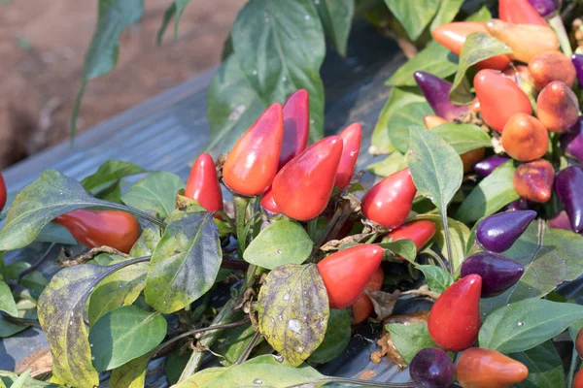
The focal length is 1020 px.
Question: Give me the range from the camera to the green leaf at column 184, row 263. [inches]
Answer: Maybe 15.9 in.

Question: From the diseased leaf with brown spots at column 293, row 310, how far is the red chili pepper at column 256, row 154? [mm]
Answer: approx 68 mm

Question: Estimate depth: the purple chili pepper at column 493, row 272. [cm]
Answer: 38.9 cm, roughly.

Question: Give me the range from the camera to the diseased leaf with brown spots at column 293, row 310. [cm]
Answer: It's about 39.1 cm away.

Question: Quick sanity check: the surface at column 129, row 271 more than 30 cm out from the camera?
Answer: Yes

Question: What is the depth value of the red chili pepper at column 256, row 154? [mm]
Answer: The red chili pepper at column 256, row 154 sits about 417 mm away.

